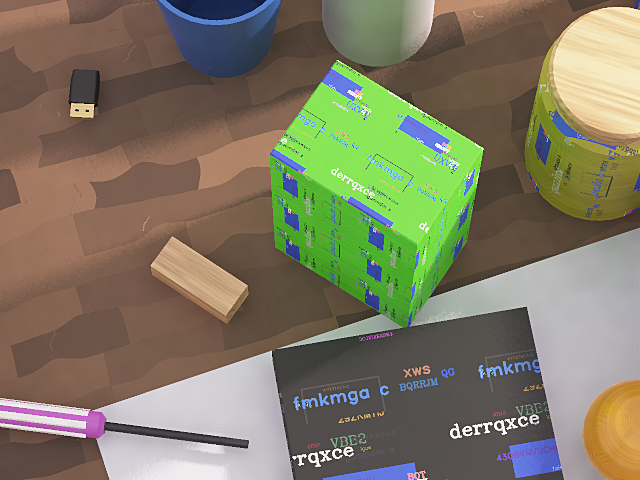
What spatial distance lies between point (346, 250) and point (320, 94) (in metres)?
0.102

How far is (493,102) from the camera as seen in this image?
1.428 m

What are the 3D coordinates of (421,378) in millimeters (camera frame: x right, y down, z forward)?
(58, 80, 1347)

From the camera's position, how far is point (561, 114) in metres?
1.292

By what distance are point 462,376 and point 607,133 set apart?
0.559 ft

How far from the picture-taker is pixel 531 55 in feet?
4.719

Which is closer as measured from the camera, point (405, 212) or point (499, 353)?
point (405, 212)

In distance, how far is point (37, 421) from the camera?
4.419ft

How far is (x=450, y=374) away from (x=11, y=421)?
254 millimetres

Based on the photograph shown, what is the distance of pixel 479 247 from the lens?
139.8 centimetres

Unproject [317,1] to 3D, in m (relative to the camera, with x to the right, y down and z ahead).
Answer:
(-0.002, -0.148, 1.450)

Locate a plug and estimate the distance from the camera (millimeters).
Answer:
(84,93), 1422 millimeters

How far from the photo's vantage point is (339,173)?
1.246 m

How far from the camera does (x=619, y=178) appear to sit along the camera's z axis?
1329 millimetres

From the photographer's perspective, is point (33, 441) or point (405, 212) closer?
point (405, 212)

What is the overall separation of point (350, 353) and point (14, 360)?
0.651ft

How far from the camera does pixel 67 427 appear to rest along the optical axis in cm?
134.8
